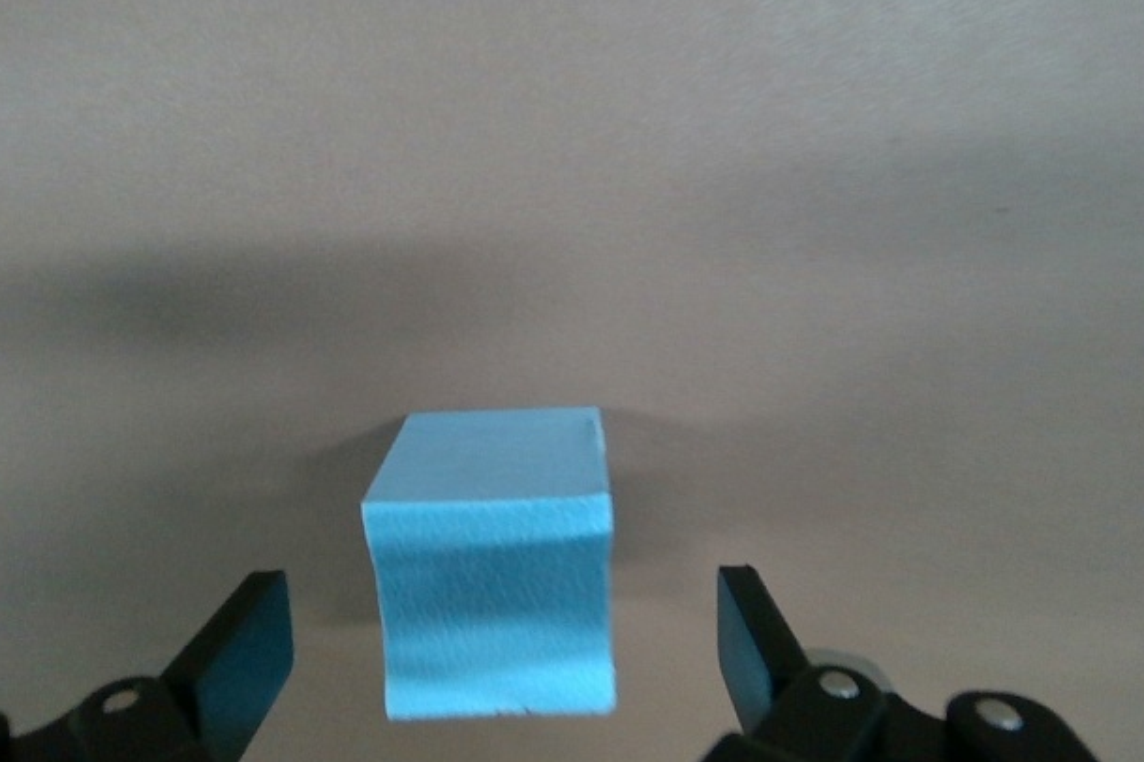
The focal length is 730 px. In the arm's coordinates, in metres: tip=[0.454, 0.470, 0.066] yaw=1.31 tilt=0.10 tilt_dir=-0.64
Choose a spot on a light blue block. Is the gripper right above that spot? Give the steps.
Light blue block: at (494, 560)
Going straight down, the gripper lands at: (505, 582)
Error right in the image ≈ -0.002 m
Error up in the image ≈ 0.010 m
Image right, in the arm's axes = (cos(yaw), sin(yaw)) = (cos(1.31), sin(1.31)) = (0.258, 0.966)
Image up, in the arm's axes = (-sin(yaw), cos(yaw)) = (-0.966, 0.258)
Move = error right × image right + error up × image up = -0.002 × (0.258, 0.966) + 0.010 × (-0.966, 0.258) = (-0.010, 0.001) m
Target = tip + move = (0.454, 0.470) + (-0.010, 0.001) = (0.444, 0.471) m
Distance to move = √((-0.010)² + 0.001²) = 0.010 m
Lined up (within 0.02 m)? 0.010 < 0.02, so yes
